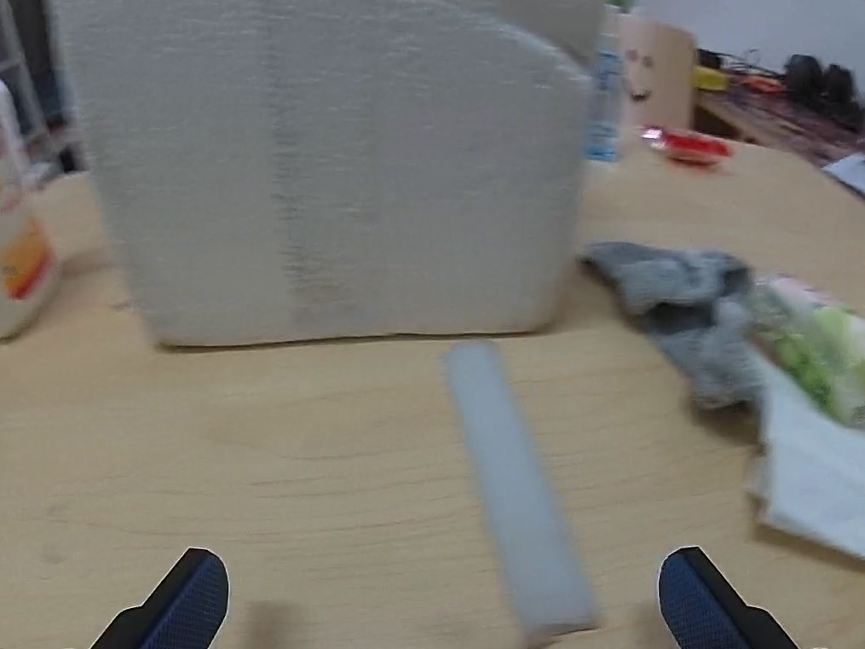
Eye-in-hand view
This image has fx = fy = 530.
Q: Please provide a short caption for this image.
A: Gripper facing a cluttered wooden tabletop
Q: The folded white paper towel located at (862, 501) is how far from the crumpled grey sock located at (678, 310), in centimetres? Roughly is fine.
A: 11 centimetres
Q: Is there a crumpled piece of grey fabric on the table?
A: Yes, a crumpled piece of grey fabric lies on the right side of the table.
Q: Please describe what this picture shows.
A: The picture shows a pale wooden table holding a large white foam-like block, a long pale stick, a crumpled grey cloth and several other items, with two dark gripper tips at the bottom edge.
